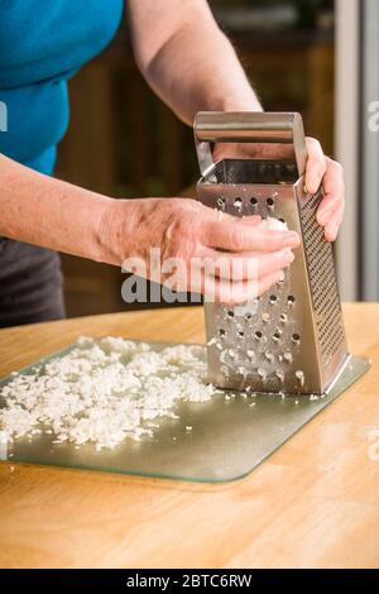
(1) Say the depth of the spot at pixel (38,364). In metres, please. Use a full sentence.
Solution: In this image, the depth of the spot at pixel (38,364) is roughly 1.52 m.
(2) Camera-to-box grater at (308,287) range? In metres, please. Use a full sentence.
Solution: Relative to the camera, the box grater at (308,287) sits at a depth of 1.39 m.
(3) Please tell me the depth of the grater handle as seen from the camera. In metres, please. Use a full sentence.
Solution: The grater handle is at a depth of 1.37 m.
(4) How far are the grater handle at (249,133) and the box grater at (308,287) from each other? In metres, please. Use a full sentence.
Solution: The estimated distance from the box grater at (308,287) to the grater handle at (249,133) is 0.13 m.
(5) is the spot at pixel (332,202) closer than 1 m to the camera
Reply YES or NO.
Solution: NO
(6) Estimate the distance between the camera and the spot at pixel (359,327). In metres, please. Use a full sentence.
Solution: From where the picture was taken, the spot at pixel (359,327) is about 1.63 m away.
